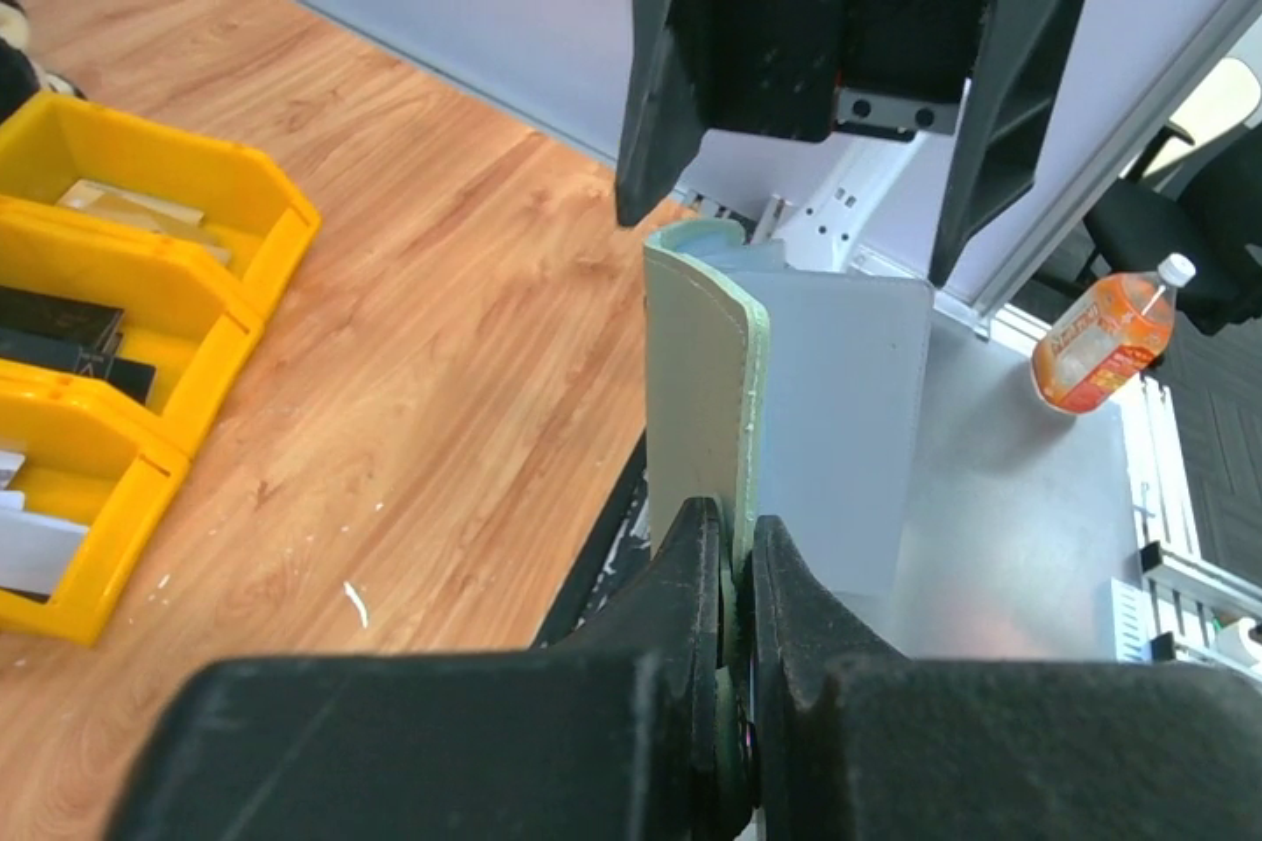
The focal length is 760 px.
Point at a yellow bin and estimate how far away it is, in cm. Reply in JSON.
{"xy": [100, 477], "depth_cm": 45.8}
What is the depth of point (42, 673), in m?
0.400
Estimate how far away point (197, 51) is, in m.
0.706
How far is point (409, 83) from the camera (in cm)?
79.5
